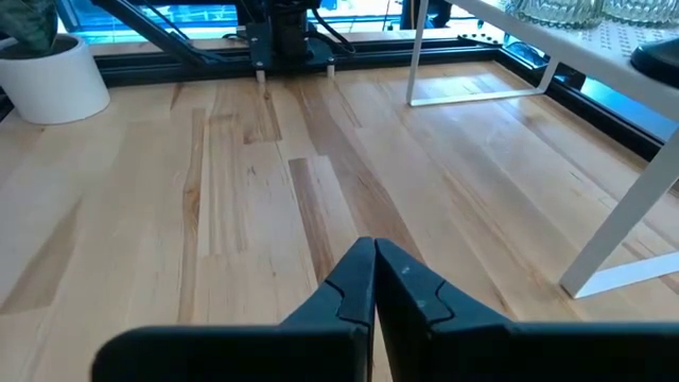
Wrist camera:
- Estimate how far from the lens pixel column 633, row 42 is.
- 0.227 meters.
- Range to pixel column 115, row 49?
- 0.536 meters.
- Report the depth value at pixel column 230, row 115.
- 0.437 meters.
- Order pixel column 189, row 172 and pixel column 228, row 293 by distance to the camera: which is closest?
- Pixel column 228, row 293.
- So which is further, pixel column 352, row 307 or pixel column 177, row 294?
- Pixel column 177, row 294.
- How far does pixel column 228, row 293 sit from pixel column 633, row 42?
- 0.327 meters.
- Distance from pixel column 352, row 307 to pixel column 189, row 172?
- 0.330 meters.
